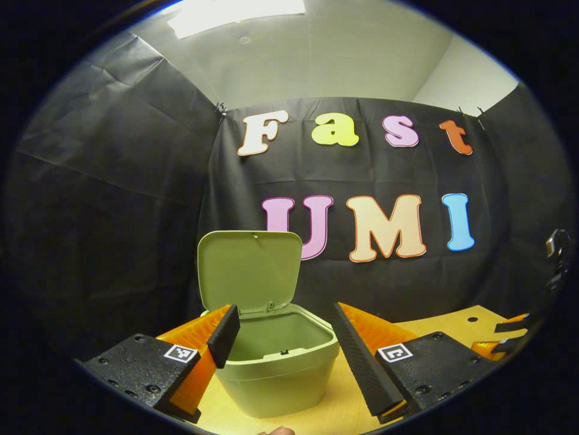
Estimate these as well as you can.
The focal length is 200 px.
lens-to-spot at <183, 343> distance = 2.7 inches
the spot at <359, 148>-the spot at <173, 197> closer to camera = the spot at <173, 197>
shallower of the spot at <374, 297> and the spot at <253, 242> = the spot at <253, 242>
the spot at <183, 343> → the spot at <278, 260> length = 11.9 inches
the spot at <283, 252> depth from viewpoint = 14.7 inches
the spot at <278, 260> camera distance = 14.5 inches
